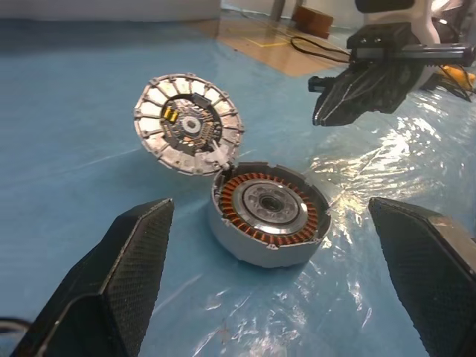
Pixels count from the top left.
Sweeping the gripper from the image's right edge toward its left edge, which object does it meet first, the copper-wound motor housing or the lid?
The copper-wound motor housing
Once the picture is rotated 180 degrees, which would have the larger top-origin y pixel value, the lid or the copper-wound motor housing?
The lid
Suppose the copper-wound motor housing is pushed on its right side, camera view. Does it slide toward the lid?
Yes
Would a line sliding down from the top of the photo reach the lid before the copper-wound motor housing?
Yes
